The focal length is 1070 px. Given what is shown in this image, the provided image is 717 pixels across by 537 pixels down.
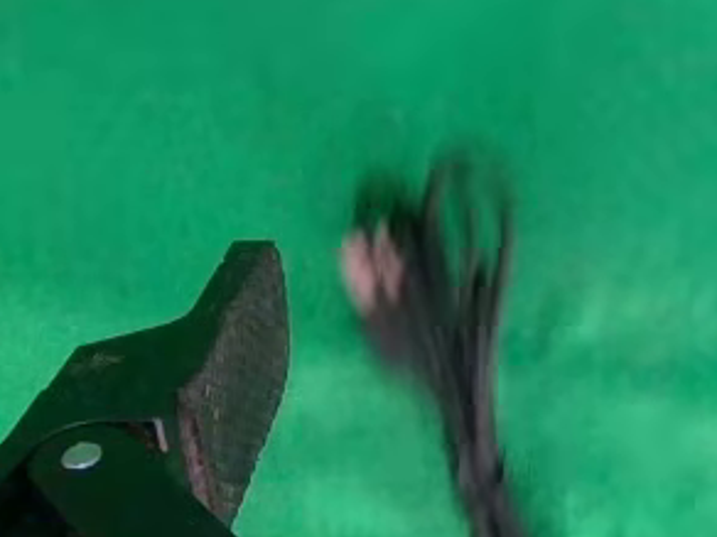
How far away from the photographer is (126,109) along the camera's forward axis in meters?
0.241

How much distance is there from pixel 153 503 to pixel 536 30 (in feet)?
0.546

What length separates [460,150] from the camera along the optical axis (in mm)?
241

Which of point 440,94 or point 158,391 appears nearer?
point 158,391

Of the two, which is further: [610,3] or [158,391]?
[610,3]

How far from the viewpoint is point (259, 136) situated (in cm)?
24.1

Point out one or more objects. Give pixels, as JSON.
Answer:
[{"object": "thin black cable", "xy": [460, 405]}]

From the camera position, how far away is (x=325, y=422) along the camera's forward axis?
0.815 ft

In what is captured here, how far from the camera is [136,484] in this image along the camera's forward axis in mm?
100

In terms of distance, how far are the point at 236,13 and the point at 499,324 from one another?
0.294 feet

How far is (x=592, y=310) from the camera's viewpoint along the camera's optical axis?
9.63 inches

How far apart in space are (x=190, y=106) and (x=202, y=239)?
2.9 cm

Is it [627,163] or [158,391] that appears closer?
[158,391]

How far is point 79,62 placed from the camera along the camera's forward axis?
0.239 metres

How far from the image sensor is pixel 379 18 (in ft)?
0.775

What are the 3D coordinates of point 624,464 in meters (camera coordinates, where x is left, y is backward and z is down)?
(-0.063, -0.250, 0.047)

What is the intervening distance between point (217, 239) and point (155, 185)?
1.7cm

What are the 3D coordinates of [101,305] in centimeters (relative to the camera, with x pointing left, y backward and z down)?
(5.4, -24.6, 0.8)
